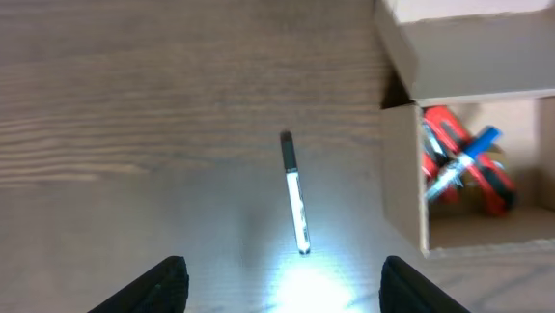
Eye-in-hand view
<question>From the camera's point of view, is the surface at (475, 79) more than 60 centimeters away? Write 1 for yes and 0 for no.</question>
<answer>0</answer>
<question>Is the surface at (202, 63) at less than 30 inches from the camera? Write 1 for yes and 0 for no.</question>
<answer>1</answer>
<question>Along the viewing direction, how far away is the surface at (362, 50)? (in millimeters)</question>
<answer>Its depth is about 371 millimeters.</answer>
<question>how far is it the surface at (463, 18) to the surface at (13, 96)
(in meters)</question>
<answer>The distance is about 0.543 meters.</answer>
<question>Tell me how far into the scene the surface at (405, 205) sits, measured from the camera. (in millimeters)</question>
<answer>Looks like 320 millimeters.</answer>
